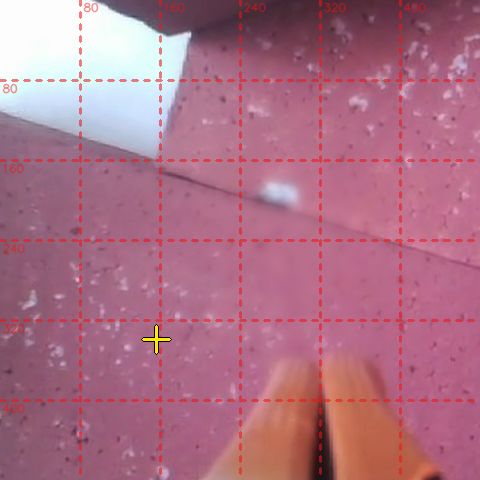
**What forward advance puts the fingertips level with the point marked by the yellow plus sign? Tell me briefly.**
Roughly 8.8cm ahead of the tips.

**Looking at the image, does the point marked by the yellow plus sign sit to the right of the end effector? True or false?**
false

